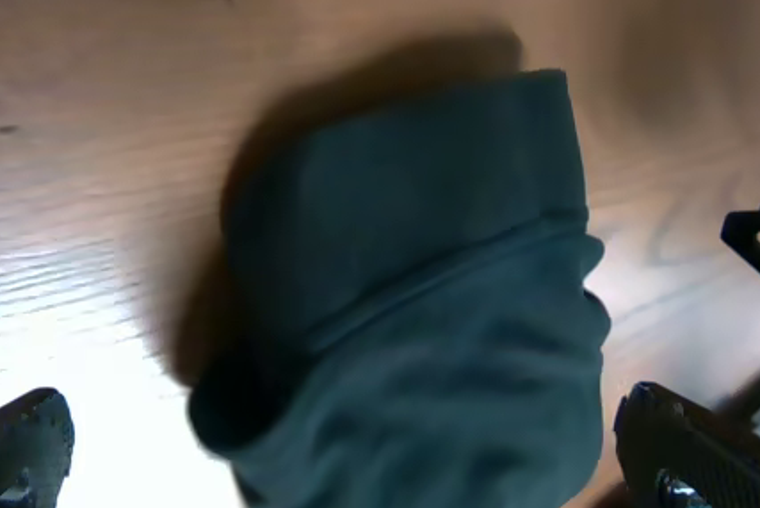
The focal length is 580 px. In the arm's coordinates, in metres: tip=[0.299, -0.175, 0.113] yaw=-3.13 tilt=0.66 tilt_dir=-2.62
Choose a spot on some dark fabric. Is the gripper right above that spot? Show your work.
Dark fabric: pixel (399, 414)
Going straight down, the gripper lands at: (138, 262)
Error right in the picture ≈ 0.077 m
Error up in the picture ≈ -0.056 m
Picture right, in the arm's axes = (cos(yaw), sin(yaw)) = (cos(-3.13), sin(-3.13)) = (-1.000, -0.012)
Picture up, in the arm's axes = (-sin(yaw), cos(yaw)) = (0.012, -1.000)
Move = error right × picture right + error up × picture up = 0.077 × (-1.000, -0.012) + (-0.056) × (0.012, -1.000) = (-0.078, 0.055) m
Target = tip + move = (0.299, -0.175) + (-0.078, 0.055) = (0.221, -0.120) m
Distance to move = √((-0.078)² + 0.055²) = 0.095 m
Lined up (within 0.02 m)? 0.095 ≥ 0.02, so no
